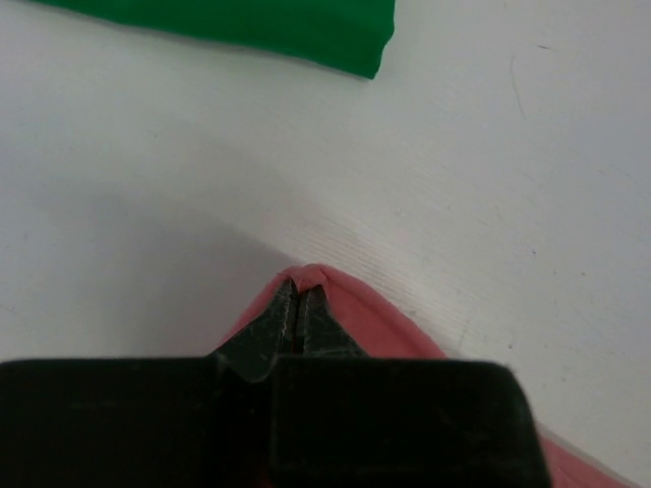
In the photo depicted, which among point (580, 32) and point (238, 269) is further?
point (580, 32)

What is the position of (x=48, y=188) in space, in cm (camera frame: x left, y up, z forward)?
(14.6, 3.2, 21.4)

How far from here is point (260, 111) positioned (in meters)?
0.23

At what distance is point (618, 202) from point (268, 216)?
22.6 centimetres

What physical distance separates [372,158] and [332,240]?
5.5 cm

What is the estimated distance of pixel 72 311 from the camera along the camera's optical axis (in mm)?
216

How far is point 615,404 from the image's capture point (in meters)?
0.26

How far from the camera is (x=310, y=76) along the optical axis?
0.762 ft

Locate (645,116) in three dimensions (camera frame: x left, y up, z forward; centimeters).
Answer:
(-21.5, 8.6, 25.9)

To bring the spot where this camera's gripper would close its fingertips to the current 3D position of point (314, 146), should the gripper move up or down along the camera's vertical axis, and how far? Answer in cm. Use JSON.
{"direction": "up", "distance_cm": 7.5}

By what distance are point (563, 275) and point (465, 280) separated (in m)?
0.07

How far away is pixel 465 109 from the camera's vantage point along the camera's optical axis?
0.801ft

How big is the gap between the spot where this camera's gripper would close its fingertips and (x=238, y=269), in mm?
87

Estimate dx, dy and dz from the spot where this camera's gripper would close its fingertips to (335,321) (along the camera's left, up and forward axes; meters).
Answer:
(-0.010, -0.002, -0.046)

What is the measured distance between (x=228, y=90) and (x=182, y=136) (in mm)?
37

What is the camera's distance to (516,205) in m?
0.25

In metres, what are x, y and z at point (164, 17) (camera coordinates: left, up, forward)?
(0.078, 0.117, 0.202)

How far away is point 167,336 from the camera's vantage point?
0.22m

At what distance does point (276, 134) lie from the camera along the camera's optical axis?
22.9 centimetres

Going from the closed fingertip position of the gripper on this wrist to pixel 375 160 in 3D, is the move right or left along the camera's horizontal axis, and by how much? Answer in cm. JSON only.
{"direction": "right", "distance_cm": 4.0}

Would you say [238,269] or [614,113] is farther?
[614,113]

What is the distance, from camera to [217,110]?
0.23 meters

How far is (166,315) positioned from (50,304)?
0.06m

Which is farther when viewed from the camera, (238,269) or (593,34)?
(593,34)

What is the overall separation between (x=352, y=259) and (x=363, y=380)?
0.663ft
